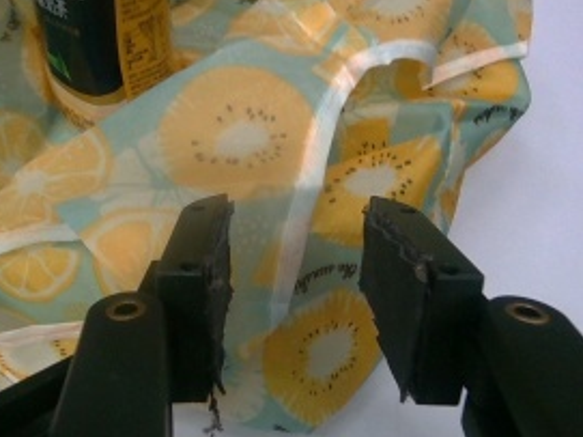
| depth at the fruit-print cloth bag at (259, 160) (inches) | 5.5 |
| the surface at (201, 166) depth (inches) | 5.4 |
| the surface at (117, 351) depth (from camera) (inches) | 2.4 |
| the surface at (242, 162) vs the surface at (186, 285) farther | surface at (242, 162) |
